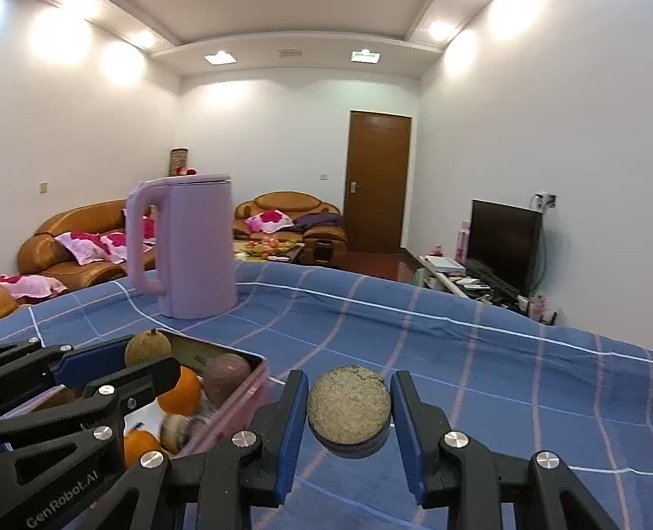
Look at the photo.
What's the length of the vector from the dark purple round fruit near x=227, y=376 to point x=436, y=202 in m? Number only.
3.39
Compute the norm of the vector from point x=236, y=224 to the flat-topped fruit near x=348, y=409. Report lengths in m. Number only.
3.77
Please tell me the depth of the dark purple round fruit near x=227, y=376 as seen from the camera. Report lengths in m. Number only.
0.24
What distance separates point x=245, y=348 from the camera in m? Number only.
0.37
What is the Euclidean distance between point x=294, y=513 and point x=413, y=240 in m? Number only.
4.23
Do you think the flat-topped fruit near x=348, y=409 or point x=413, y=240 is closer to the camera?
flat-topped fruit near x=348, y=409
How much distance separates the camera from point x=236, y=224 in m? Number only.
3.67
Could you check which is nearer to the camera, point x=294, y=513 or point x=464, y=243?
point x=294, y=513
